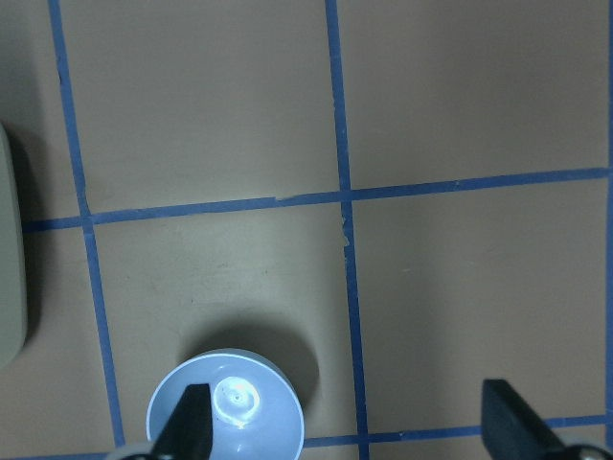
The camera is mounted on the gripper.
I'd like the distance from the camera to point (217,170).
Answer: 413 millimeters
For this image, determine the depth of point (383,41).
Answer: 395 millimeters
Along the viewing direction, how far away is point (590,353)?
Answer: 444 millimeters
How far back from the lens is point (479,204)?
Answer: 420 millimeters
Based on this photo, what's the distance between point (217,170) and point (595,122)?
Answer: 351 millimeters
